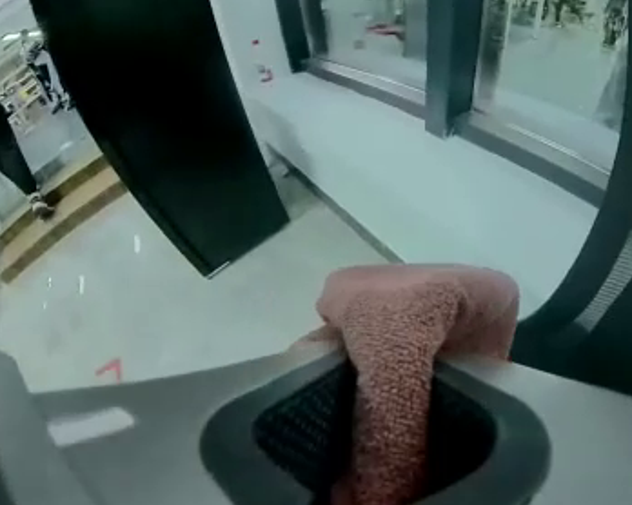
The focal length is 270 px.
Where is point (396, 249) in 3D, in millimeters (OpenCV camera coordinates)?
(248, -5, 834)

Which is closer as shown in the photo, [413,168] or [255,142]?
[413,168]

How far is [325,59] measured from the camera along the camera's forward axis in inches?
46.72

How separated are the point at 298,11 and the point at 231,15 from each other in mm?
323

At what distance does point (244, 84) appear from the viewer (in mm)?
1141

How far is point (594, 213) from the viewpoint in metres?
0.40

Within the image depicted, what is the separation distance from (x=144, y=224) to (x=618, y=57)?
1.91m

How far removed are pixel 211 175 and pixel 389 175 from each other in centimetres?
55.0

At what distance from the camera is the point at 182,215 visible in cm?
87.8

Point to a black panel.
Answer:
(151, 91)

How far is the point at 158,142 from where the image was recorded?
2.276 feet

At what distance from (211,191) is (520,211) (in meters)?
0.88

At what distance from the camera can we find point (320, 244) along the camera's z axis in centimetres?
108.7

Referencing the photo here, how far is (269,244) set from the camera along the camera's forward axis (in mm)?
1146

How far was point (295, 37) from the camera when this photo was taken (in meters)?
1.11

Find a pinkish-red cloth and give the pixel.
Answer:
(422, 300)

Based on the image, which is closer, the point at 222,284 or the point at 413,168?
the point at 413,168

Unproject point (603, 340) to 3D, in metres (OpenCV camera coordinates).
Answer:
(0.276, 0.107, 0.181)

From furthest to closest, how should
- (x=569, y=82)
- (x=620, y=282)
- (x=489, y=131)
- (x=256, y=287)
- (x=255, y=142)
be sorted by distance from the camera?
1. (x=256, y=287)
2. (x=255, y=142)
3. (x=489, y=131)
4. (x=569, y=82)
5. (x=620, y=282)
